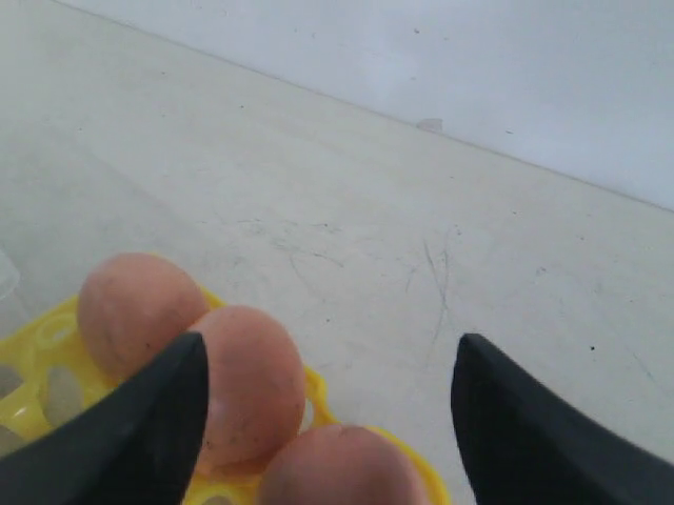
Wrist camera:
By how much should the gripper move forward to bring its tips level with the brown egg at [137, 302]? Roughly is fine. Tell me briefly.

About 55 mm, forward only.

State whether the brown egg at [137, 302] appears left or right of the gripper. Tell me briefly.

Left, as far as I can tell.

